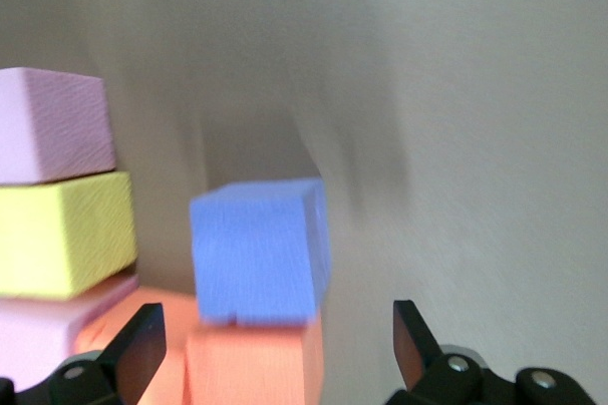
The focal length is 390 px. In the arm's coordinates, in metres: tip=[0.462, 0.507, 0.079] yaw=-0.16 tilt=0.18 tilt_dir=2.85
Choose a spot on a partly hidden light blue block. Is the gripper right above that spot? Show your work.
Partly hidden light blue block: at (261, 237)
Going straight down, the gripper lands at: (285, 296)
Error right in the image ≈ -0.010 m
Error up in the image ≈ 0.027 m
Image right, in the arm's axes = (cos(yaw), sin(yaw)) = (cos(-0.16), sin(-0.16)) = (0.987, -0.159)
Image up, in the arm's axes = (-sin(yaw), cos(yaw)) = (0.159, 0.987)
Move = error right × image right + error up × image up = -0.010 × (0.987, -0.159) + 0.027 × (0.159, 0.987) = (-0.006, 0.028) m
Goal = tip + move = (0.462, 0.507) + (-0.006, 0.028) = (0.456, 0.535) m
Length of the move = √((-0.006)² + 0.028²) = 0.029 m
Lined up (within 0.02 m)? 0.029 ≥ 0.02, so no
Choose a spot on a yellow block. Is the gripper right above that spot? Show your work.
Yellow block: at (58, 237)
Going straight down, the gripper lands at: (285, 296)
Error right in the image ≈ -0.124 m
Error up in the image ≈ 0.020 m
Image right, in the arm's axes = (cos(yaw), sin(yaw)) = (cos(-0.16), sin(-0.16)) = (0.987, -0.159)
Image up, in the arm's axes = (-sin(yaw), cos(yaw)) = (0.159, 0.987)
Move = error right × image right + error up × image up = -0.124 × (0.987, -0.159) + 0.020 × (0.159, 0.987) = (-0.119, 0.039) m
Goal = tip + move = (0.462, 0.507) + (-0.119, 0.039) = (0.343, 0.546) m
Length of the move = √((-0.119)² + 0.039²) = 0.125 m
Lined up (within 0.02 m)? 0.125 ≥ 0.02, so no
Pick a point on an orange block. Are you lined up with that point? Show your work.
Orange block: at (168, 389)
Going straight down, the gripper lands at: (285, 296)
Error right in the image ≈ -0.065 m
Error up in the image ≈ -0.058 m
Image right, in the arm's axes = (cos(yaw), sin(yaw)) = (cos(-0.16), sin(-0.16)) = (0.987, -0.159)
Image up, in the arm's axes = (-sin(yaw), cos(yaw)) = (0.159, 0.987)
Move = error right × image right + error up × image up = -0.065 × (0.987, -0.159) + (-0.058) × (0.159, 0.987) = (-0.073, -0.047) m
Goal = tip + move = (0.462, 0.507) + (-0.073, -0.047) = (0.389, 0.460) m
Length of the move = √((-0.073)² + (-0.047)²) = 0.087 m
Lined up (within 0.02 m)? 0.087 ≥ 0.02, so no
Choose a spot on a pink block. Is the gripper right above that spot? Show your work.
Pink block: at (45, 118)
Going straight down, the gripper lands at: (285, 296)
Error right in the image ≈ -0.134 m
Error up in the image ≈ 0.082 m
Image right, in the arm's axes = (cos(yaw), sin(yaw)) = (cos(-0.16), sin(-0.16)) = (0.987, -0.159)
Image up, in the arm's axes = (-sin(yaw), cos(yaw)) = (0.159, 0.987)
Move = error right × image right + error up × image up = -0.134 × (0.987, -0.159) + 0.082 × (0.159, 0.987) = (-0.119, 0.102) m
Goal = tip + move = (0.462, 0.507) + (-0.119, 0.102) = (0.343, 0.609) m
Length of the move = √((-0.119)² + 0.102²) = 0.157 m
Lined up (within 0.02 m)? 0.157 ≥ 0.02, so no
